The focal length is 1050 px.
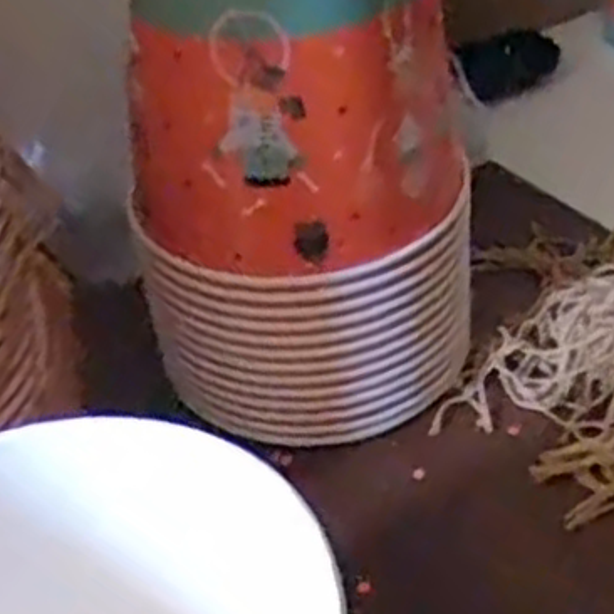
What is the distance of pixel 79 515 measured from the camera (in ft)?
1.177

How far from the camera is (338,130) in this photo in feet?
1.393

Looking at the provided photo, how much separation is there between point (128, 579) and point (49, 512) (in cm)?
3.9

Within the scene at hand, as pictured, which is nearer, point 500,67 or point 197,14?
point 197,14

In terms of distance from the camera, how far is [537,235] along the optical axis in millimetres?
629

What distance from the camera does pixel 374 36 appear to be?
1.339 ft

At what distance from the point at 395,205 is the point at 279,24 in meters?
0.102

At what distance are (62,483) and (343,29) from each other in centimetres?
19.5

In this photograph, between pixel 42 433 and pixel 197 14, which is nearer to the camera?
pixel 42 433

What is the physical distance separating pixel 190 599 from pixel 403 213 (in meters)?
0.190

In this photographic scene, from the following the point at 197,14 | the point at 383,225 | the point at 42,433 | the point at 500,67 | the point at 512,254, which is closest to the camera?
the point at 42,433

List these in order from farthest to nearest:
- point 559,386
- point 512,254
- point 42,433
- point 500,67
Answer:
point 500,67 > point 512,254 > point 559,386 > point 42,433

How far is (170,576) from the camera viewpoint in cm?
36.5

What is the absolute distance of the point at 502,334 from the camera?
0.535m

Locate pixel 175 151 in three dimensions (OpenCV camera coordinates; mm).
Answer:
(-56, -66, 449)

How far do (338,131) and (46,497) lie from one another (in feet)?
0.593

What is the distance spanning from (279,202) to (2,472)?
0.520 ft

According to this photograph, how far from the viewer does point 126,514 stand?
355mm

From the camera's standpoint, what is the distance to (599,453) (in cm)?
48.4

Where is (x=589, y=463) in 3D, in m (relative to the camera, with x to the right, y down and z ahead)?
(0.131, 0.072, 0.483)

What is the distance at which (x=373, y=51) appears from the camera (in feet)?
1.350

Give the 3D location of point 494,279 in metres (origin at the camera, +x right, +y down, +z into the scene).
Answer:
(0.111, -0.016, 0.624)

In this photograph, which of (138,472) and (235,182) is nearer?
(138,472)
